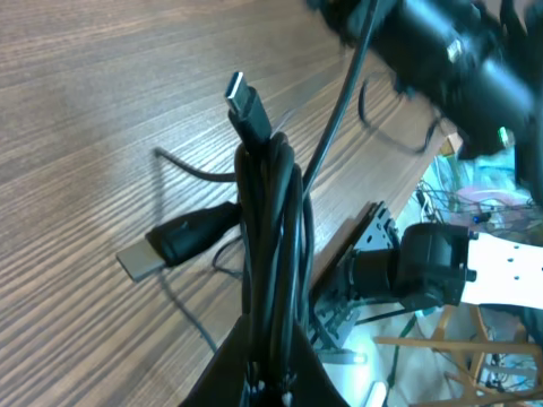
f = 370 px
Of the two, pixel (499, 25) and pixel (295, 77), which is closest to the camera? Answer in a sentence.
That would be pixel (499, 25).
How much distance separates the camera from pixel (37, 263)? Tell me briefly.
Approximately 271 mm.
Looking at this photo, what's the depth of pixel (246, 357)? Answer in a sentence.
Pixel (246, 357) sits about 69 mm away.
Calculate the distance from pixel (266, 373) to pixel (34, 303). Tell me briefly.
258 mm or so.
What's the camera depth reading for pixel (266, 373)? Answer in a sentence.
It's 76 mm away.
